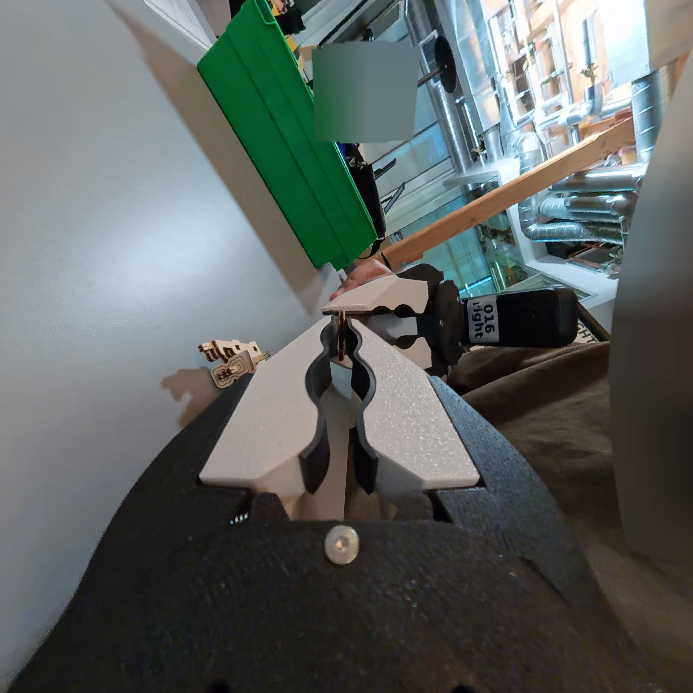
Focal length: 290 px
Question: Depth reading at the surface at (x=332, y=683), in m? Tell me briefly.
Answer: Somewhere near 0.037 meters.

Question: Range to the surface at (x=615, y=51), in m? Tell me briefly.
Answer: The surface at (x=615, y=51) sits about 1.834 meters away.

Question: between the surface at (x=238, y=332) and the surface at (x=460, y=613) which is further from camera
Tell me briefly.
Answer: The surface at (x=238, y=332), I'd say.

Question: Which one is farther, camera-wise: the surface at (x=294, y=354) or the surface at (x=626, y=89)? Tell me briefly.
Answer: The surface at (x=626, y=89) is further away.

